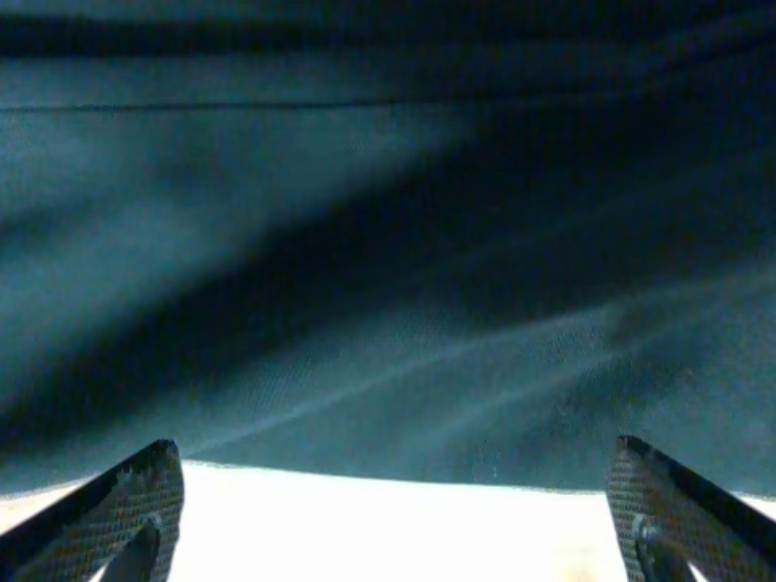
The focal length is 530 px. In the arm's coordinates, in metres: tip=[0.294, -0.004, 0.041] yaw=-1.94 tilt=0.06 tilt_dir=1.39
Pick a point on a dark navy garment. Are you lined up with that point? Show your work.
Dark navy garment: at (419, 241)
Going straight down, the gripper lands at: (403, 331)
Error right in the picture ~ 0.004 m
Error up in the picture ~ 0.025 m
Picture right, in the arm's axes = (cos(yaw), sin(yaw)) = (cos(-1.94), sin(-1.94)) = (-0.361, -0.933)
Picture up, in the arm's axes = (-sin(yaw), cos(yaw)) = (0.933, -0.361)
Move = error right * picture right + error up * picture up = 0.004 * (-0.361, -0.933) + 0.025 * (0.933, -0.361) = (0.022, -0.013) m
Target = tip + move = (0.294, -0.004) + (0.022, -0.013) = (0.316, -0.017) m
Length of the move = sqrt(0.022**2 + (-0.013)**2) = 0.026 m
Lined up (within 0.02 m)? 0.026 >= 0.02, so no
